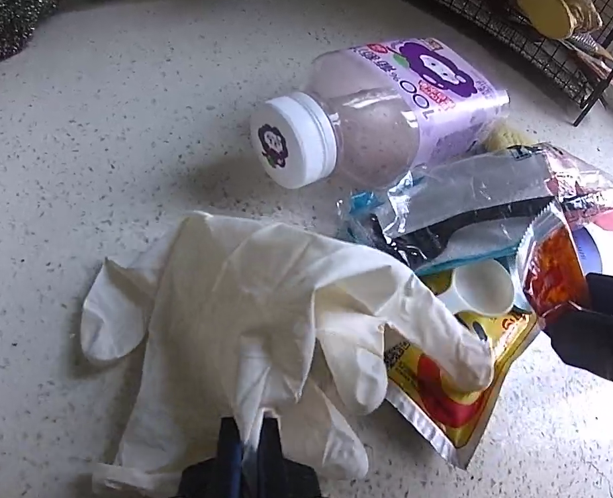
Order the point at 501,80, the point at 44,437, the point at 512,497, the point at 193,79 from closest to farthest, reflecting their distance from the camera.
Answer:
the point at 44,437 < the point at 512,497 < the point at 193,79 < the point at 501,80

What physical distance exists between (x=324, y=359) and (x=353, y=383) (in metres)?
0.011

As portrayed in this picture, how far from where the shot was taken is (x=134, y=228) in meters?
0.161

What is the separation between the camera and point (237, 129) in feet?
0.662

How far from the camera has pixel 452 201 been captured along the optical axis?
16.6 cm

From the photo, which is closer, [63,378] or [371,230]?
[63,378]

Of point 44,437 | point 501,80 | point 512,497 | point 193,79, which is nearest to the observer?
point 44,437

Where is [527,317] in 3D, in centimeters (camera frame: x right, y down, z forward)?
(10.9, 2.8, 17.6)

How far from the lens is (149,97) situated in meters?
0.204

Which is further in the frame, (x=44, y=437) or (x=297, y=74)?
(x=297, y=74)

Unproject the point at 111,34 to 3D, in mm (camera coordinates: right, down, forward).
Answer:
(-126, -157, 232)

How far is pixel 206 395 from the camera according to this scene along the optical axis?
11.6 centimetres

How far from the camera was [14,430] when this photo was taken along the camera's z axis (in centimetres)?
10.9

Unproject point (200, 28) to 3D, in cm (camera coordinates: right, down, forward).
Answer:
(-6.6, -15.8, 24.8)

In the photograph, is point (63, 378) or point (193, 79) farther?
point (193, 79)

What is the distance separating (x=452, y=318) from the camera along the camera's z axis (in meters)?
0.134

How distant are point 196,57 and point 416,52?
13.1 centimetres

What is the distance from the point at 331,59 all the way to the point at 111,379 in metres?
0.161

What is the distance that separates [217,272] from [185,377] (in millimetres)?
37

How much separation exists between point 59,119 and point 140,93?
47 millimetres

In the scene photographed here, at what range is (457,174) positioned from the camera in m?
0.169

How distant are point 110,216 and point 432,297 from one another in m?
0.134

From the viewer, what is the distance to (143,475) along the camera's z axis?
11.0cm
